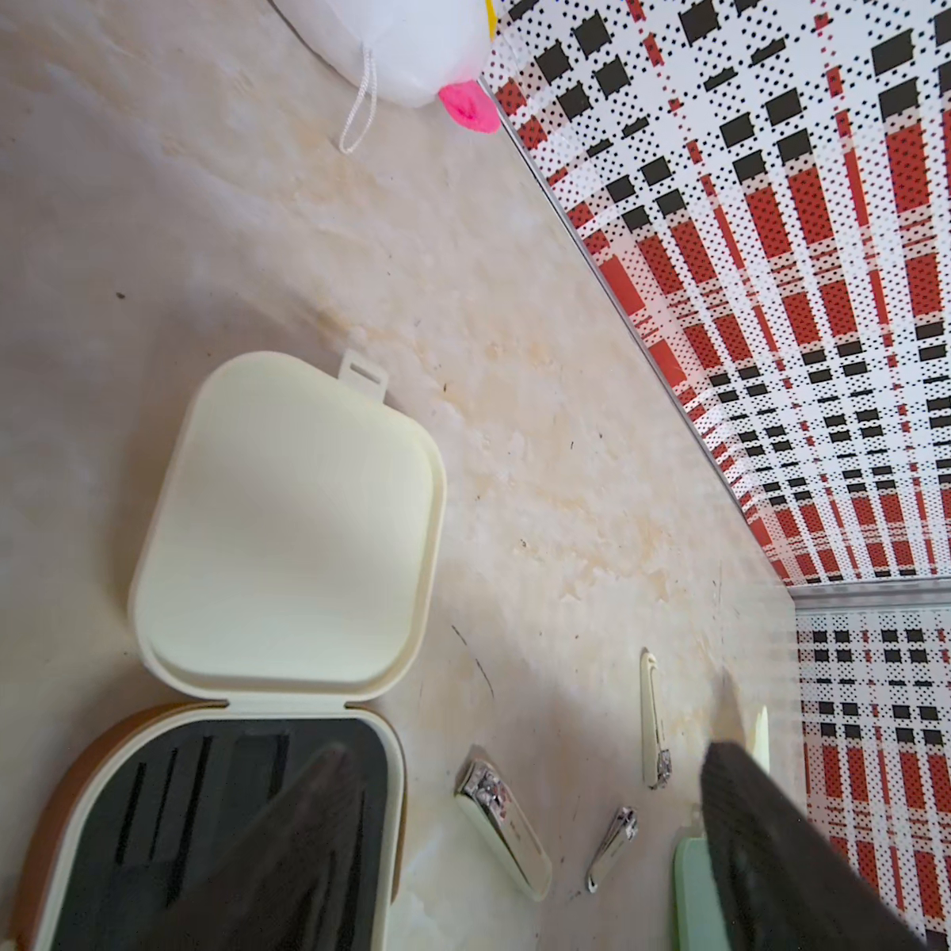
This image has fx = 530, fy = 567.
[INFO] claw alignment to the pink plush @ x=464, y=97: Left: 0.029 metres and up: 0.123 metres.
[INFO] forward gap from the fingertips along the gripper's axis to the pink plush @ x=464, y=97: 0.248 metres.
